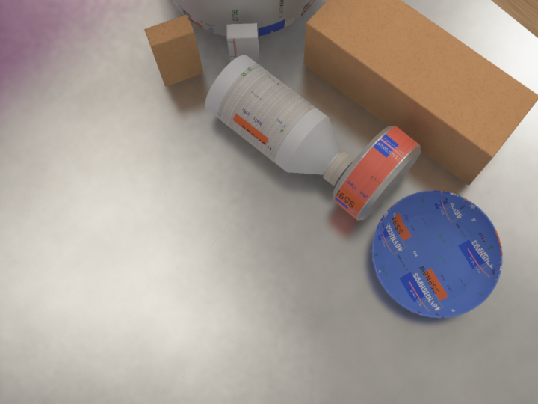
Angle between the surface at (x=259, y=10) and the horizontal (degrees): 87°
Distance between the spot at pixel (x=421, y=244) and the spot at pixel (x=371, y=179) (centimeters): 10.1 centimeters
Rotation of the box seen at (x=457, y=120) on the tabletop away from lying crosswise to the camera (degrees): 39°
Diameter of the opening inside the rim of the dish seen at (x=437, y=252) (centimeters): 11.1 centimeters
